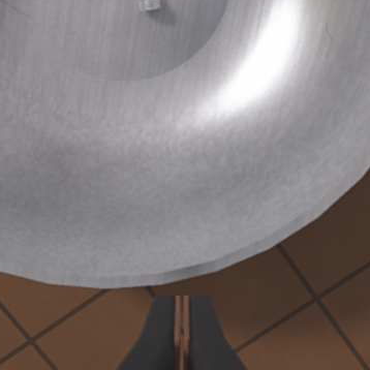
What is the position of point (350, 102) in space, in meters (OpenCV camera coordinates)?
(0.044, -0.022, 0.155)

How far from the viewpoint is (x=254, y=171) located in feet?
0.545

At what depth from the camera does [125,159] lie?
180mm

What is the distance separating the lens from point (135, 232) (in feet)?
0.538

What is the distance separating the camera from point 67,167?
0.177 m

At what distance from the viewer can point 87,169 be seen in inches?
6.99

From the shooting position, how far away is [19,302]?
0.206 meters

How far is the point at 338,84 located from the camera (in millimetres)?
160

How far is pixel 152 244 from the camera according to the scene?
160 millimetres

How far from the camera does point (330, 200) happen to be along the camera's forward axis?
0.144 m
